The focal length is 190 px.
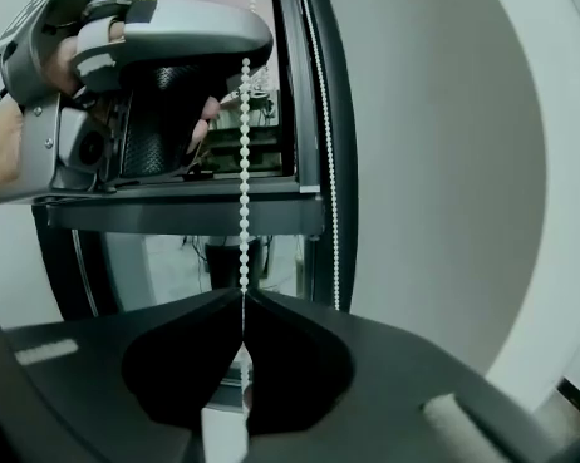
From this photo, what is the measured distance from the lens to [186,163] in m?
0.116

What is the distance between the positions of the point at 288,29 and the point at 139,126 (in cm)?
32.5

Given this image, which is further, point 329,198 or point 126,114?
point 329,198

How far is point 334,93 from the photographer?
0.748ft

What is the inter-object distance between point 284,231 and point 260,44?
26.6cm

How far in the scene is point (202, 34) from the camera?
0.068 meters

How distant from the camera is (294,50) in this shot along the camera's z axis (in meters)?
0.236

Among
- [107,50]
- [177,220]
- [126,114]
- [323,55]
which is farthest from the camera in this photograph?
[177,220]

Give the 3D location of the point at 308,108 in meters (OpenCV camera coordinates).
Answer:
(0.036, -0.190, 0.264)

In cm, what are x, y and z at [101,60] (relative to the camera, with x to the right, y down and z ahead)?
(-11.1, -10.2, 5.0)

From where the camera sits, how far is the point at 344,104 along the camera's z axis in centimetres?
23.3

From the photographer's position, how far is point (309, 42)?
0.239m

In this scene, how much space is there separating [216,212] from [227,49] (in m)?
0.256

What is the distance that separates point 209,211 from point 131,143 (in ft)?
0.705

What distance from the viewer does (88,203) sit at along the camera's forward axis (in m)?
0.275

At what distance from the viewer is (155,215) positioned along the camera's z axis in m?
0.297

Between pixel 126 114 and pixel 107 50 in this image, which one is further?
pixel 126 114

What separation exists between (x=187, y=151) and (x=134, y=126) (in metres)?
0.044

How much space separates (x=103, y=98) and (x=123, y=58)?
3.9 cm

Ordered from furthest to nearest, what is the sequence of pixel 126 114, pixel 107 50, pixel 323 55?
pixel 323 55 → pixel 126 114 → pixel 107 50

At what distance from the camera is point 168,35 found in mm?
58

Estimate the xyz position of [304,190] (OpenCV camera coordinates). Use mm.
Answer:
(24, -64, 293)

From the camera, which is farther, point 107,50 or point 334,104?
point 334,104
